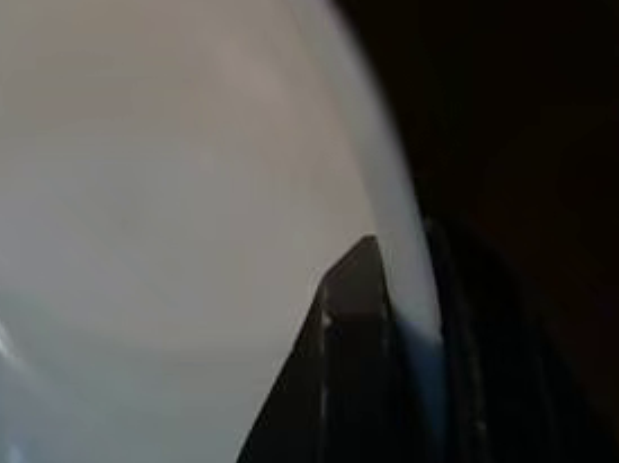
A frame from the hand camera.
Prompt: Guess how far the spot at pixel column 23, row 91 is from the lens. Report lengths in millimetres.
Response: roughly 147 mm

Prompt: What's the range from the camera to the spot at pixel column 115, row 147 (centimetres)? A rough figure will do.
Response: roughly 14 cm

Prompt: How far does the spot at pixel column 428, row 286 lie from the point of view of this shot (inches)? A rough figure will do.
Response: roughly 3 in

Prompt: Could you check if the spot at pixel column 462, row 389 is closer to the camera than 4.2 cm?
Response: no

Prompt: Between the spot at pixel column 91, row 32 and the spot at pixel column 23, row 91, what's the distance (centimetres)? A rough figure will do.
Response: roughly 2 cm

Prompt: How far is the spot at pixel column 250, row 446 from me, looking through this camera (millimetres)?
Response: roughly 77 mm

